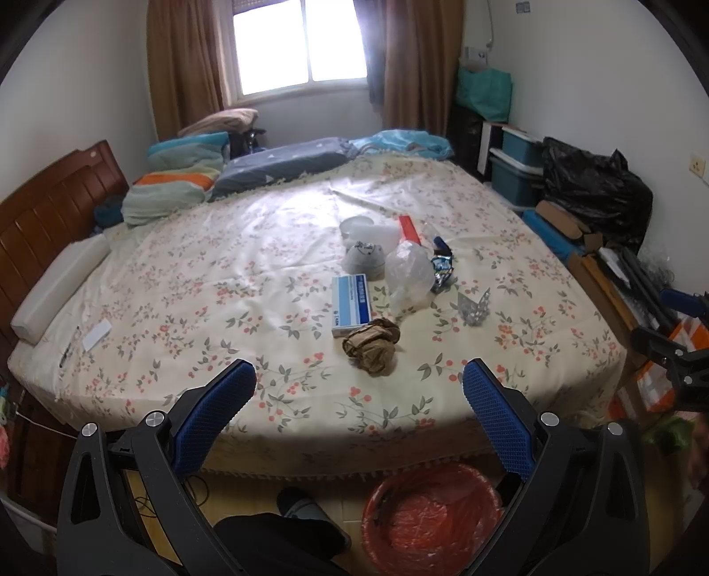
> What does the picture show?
A gripper faces a bed with a floral cover, with plastic bags, a box and other small items on it, and a red-lined bin on the floor below.
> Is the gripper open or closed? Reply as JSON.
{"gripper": "open"}
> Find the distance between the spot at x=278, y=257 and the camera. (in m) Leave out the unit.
0.637
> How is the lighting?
Daylight from the window is very bright and washed out, while the rest of the room is dimmer.
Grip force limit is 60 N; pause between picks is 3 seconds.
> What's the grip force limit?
60 N
